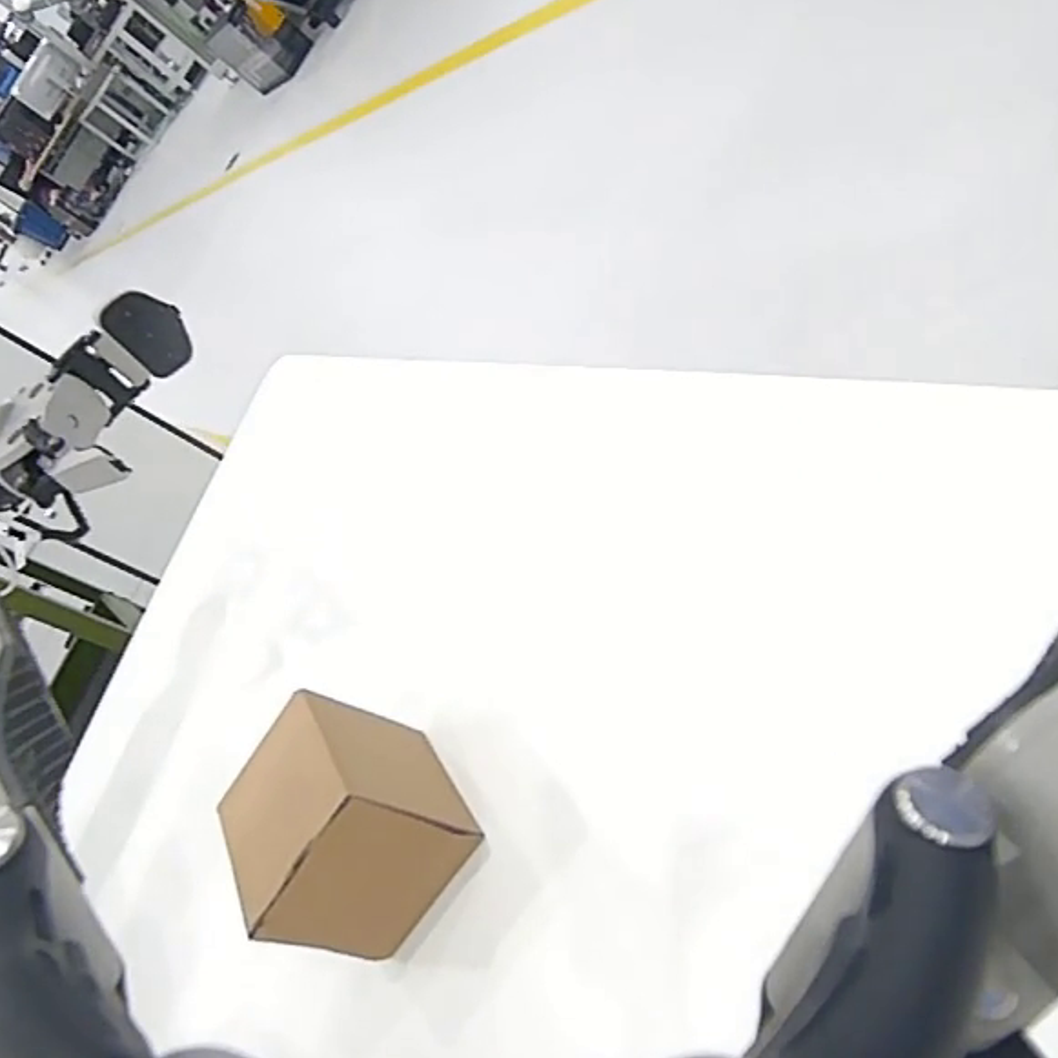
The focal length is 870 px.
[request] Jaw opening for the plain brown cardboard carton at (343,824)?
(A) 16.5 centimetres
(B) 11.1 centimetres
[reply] B
